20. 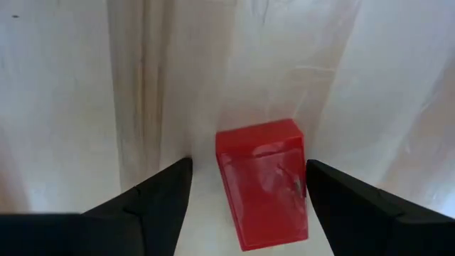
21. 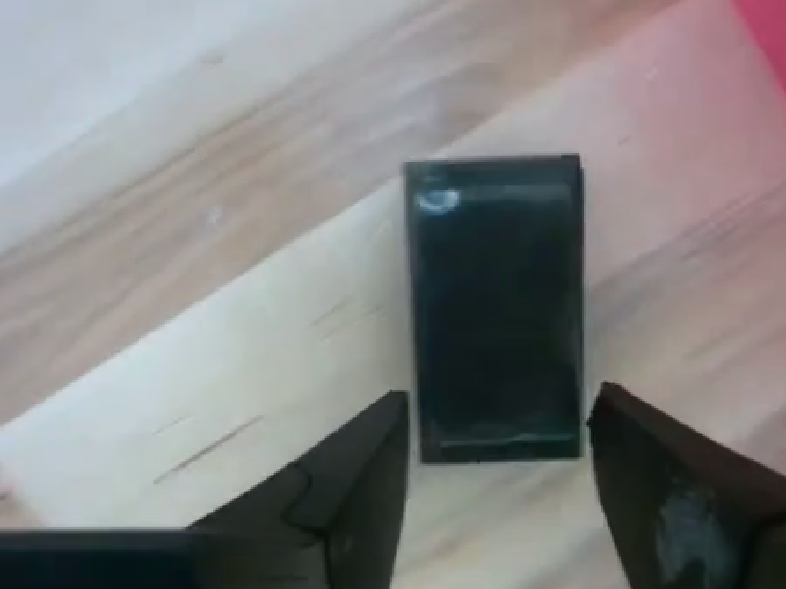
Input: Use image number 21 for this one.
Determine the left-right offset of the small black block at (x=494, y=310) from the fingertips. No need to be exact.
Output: left 2 millimeters
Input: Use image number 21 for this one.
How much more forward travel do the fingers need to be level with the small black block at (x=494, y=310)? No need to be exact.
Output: 7 millimeters
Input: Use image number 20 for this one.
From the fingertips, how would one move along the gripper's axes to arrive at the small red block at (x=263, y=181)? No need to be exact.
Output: right 5 millimeters, down 2 millimeters, back 8 millimeters
